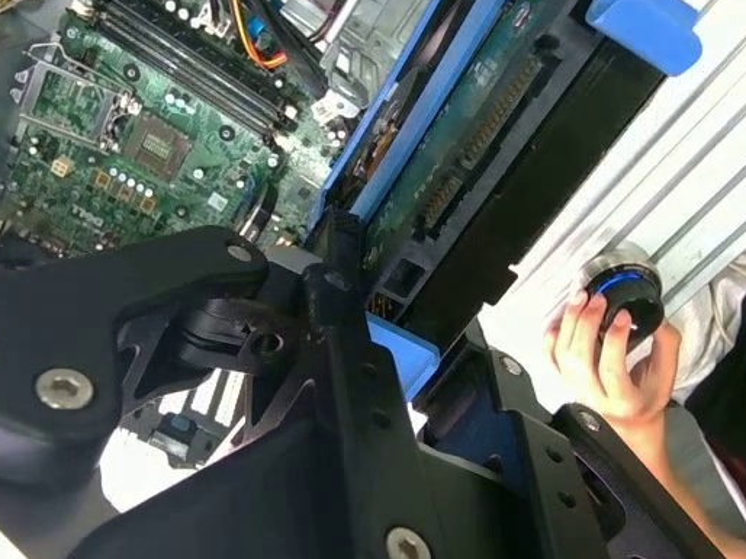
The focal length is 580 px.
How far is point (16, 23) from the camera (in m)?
0.378
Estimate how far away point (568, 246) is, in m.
0.484
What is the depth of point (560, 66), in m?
0.098
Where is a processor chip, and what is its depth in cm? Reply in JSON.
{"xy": [157, 145], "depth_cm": 42.3}
